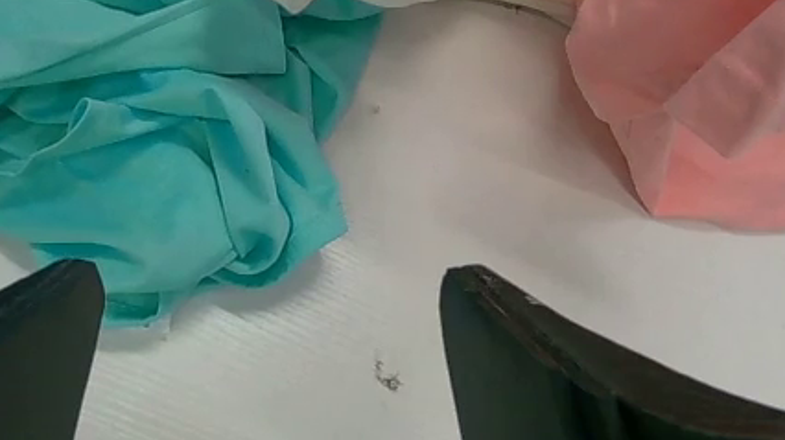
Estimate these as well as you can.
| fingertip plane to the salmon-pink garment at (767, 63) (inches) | 3.8 |
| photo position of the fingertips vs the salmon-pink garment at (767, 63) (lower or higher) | lower |
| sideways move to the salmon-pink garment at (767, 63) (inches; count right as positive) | +6.2 |
